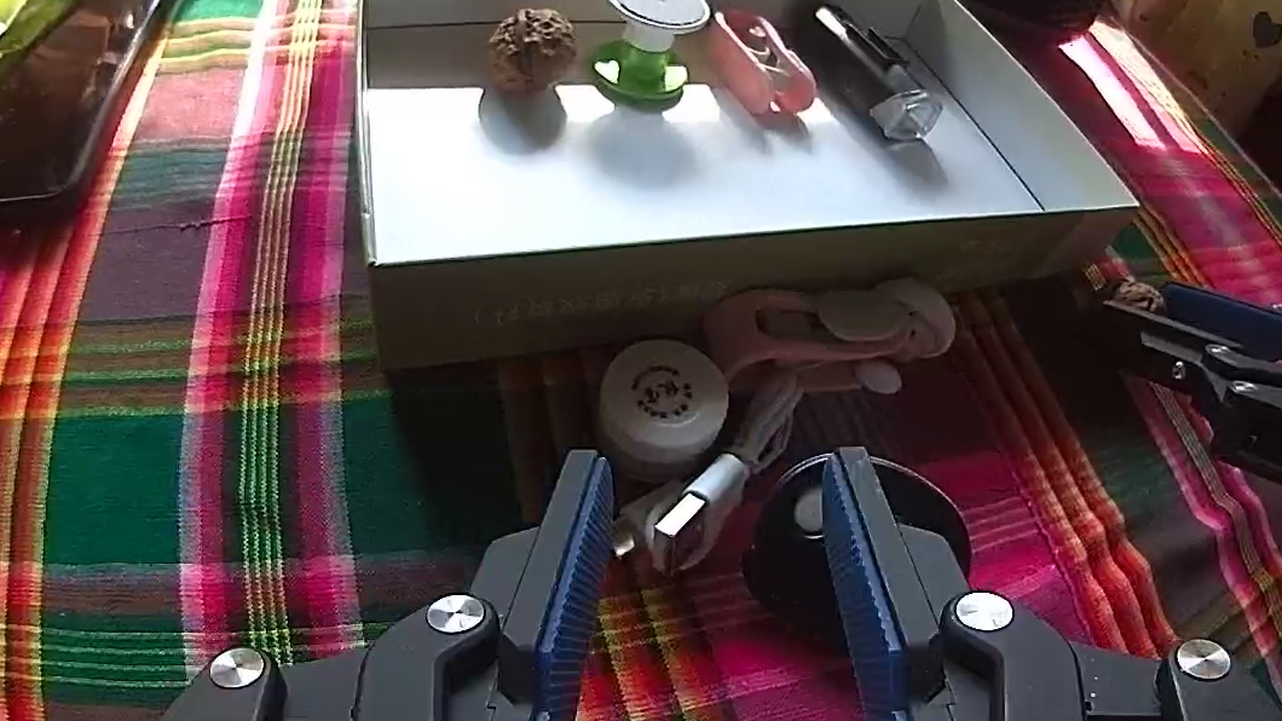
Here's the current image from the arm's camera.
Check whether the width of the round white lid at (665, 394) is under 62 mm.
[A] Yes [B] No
A
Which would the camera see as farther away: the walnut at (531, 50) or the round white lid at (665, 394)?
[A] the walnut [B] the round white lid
A
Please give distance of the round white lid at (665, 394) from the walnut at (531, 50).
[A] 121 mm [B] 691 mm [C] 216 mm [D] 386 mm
A
